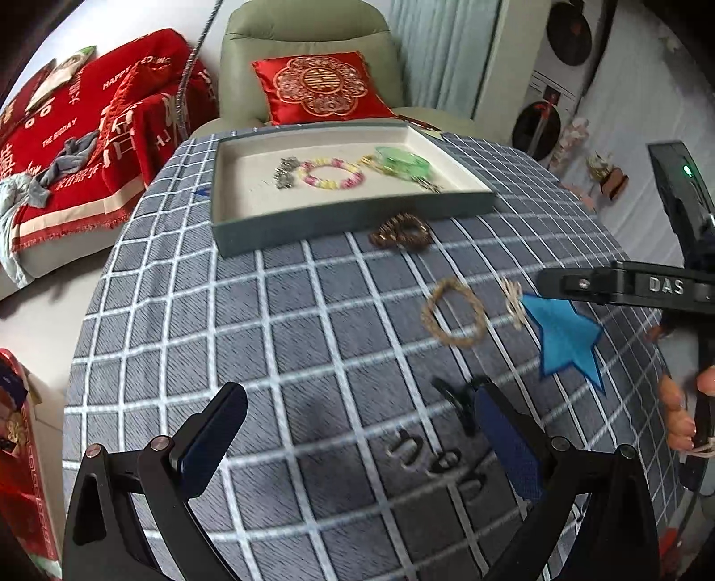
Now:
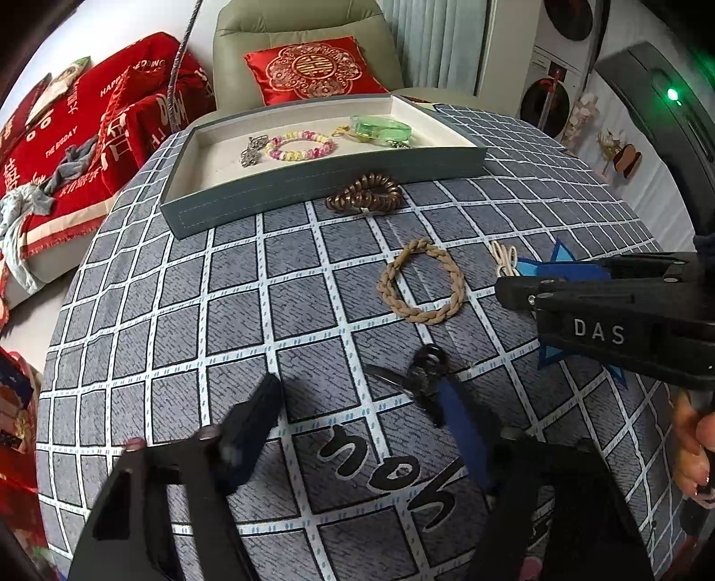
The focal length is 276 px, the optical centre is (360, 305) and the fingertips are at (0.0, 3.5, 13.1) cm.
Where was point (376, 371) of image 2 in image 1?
[427, 386]
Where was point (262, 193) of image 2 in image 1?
[309, 223]
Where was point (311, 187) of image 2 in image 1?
[351, 220]
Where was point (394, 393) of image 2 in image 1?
[440, 401]
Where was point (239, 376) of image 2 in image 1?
[313, 391]
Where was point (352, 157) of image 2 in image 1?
[392, 198]
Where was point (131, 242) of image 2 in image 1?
[164, 254]
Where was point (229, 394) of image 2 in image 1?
[306, 408]
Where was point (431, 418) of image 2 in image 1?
[468, 418]
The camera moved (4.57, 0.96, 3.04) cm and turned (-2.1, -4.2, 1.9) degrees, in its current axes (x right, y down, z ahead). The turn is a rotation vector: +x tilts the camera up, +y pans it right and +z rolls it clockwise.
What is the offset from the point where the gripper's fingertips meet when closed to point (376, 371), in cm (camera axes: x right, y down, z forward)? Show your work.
In image 1: (427, 386)
Lens distortion: small
With the camera's turn undone = (427, 386) rotated by (2.1, 4.2, -1.9) degrees = (451, 374)
Disparity in x = 451 - 376 = 75 px
Pixels from centre = 451 - 360 = 91 px
Depth = (focal length × move right - pixels from centre × move ahead) / disparity = (276 × 4.57 - 91 × 3.04) / 75 = (1261.32 - 276.64) / 75 = 984.68 / 75 = 13.1 cm
Right of the camera = (x - centre x) × depth / focal length = (376 - 360) × 13.1 / 276 = 0.8 cm
Down from the camera = (y - centre y) × depth / focal length = (371 - 305) × 13.1 / 276 = 3.1 cm
From the fingertips = (right, down, depth) - fingertips = (0.8, 3.1, 13.1) - (0.0, 3.5, 13.1) = (0.8, -0.4, 0.0) cm
Between the fingers? yes
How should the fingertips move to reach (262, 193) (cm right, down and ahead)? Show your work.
In image 1: (309, 223)
Lens distortion: too large to triangulate
Estimated depth ≈ 18.0 cm
Right of the camera ≈ -7.2 cm
Down from the camera ≈ -8.1 cm
From the fingertips = (right, down, depth) - fingertips = (-7.2, -8.1, 18.0) - (0.0, 3.5, 13.1) = (-7.2, -11.6, 4.9) cm
Between the fingers? no
